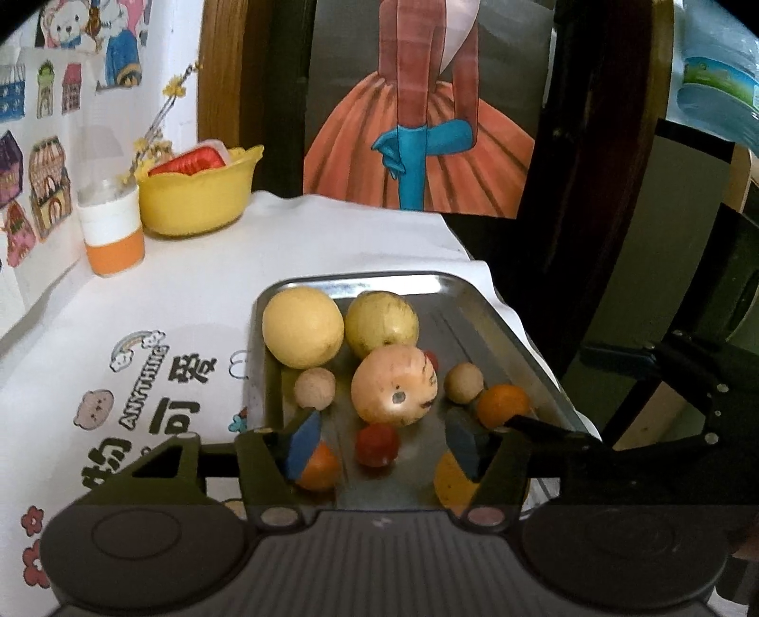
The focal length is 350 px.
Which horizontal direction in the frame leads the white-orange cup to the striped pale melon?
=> right
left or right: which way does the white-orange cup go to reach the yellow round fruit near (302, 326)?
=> right
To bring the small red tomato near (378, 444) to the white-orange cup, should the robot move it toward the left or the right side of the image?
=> left
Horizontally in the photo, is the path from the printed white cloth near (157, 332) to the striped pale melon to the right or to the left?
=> right
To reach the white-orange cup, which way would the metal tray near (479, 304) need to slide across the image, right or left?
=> left
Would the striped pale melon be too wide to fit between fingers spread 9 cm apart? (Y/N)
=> N
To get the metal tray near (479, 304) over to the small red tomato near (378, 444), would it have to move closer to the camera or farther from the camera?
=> closer
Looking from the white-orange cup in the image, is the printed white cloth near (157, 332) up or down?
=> down
